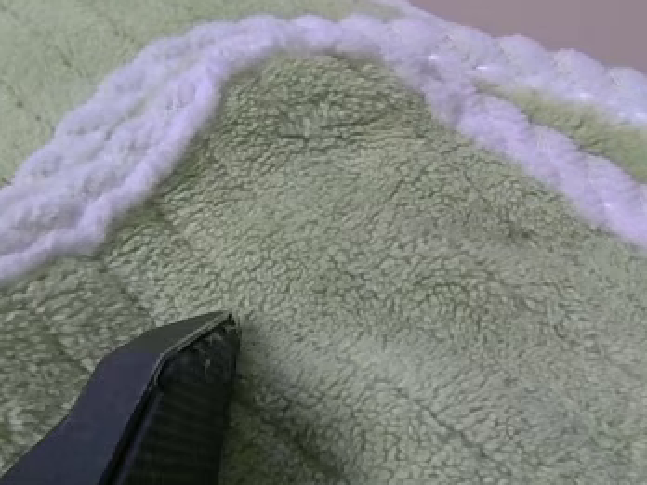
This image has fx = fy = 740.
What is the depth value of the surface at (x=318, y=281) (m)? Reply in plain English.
In this image, the depth of the surface at (x=318, y=281) is roughly 0.105m.
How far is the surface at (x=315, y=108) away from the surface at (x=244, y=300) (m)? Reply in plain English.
The surface at (x=315, y=108) and the surface at (x=244, y=300) are 0.035m apart.
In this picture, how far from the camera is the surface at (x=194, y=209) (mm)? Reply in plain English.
In this image, the depth of the surface at (x=194, y=209) is roughly 112mm.
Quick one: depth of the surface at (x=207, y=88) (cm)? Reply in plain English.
Measured from the camera, the surface at (x=207, y=88) is 12.0cm away.
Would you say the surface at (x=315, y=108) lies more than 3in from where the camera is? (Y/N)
Y.
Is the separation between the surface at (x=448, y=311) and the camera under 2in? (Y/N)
N.
